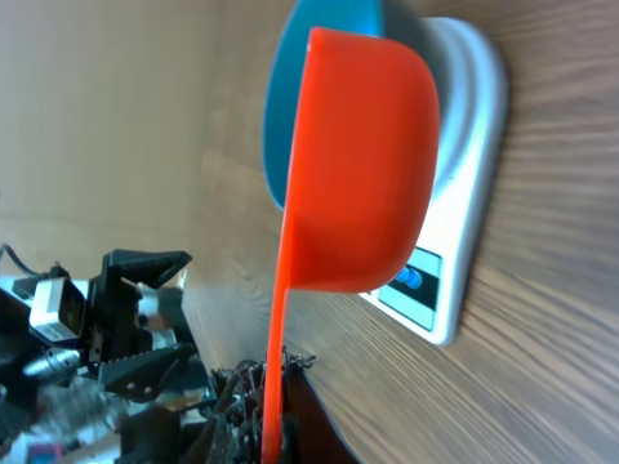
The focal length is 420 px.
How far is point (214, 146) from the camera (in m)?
0.992
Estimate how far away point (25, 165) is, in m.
0.943
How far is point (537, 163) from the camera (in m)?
0.241
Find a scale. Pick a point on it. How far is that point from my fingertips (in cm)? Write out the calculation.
Where the fingertips would meet: at (279, 384), depth ≈ 9.5 cm
Scale: at (419, 298), depth ≈ 29.4 cm
Forward = object depth − fingertip depth = 29.4 − 9.5 = 19.9 cm
Right of the fingertips ≈ 9.8 cm
Down from the fingertips ≈ 1.3 cm
Distance = √(forward² + right² + down²) = √(19.9² + 9.8² + 1.3²) = 22.2 cm
